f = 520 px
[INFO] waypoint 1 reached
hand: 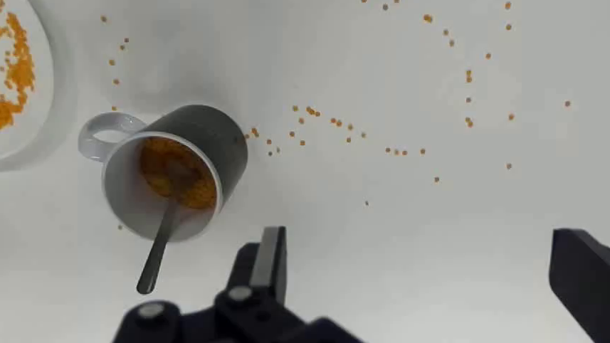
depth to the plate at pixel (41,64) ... 446 millimeters
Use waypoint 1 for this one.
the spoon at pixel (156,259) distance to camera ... 363 millimeters
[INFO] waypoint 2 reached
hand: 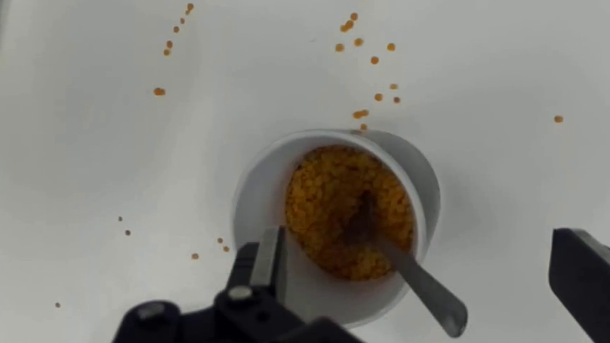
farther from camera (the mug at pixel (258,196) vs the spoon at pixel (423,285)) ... the mug
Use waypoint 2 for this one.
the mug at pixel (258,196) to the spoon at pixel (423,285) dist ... 89 millimeters
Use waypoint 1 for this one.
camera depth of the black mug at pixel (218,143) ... 394 millimeters
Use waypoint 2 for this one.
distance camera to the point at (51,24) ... 375 millimeters
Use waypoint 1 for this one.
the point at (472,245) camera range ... 466 millimeters
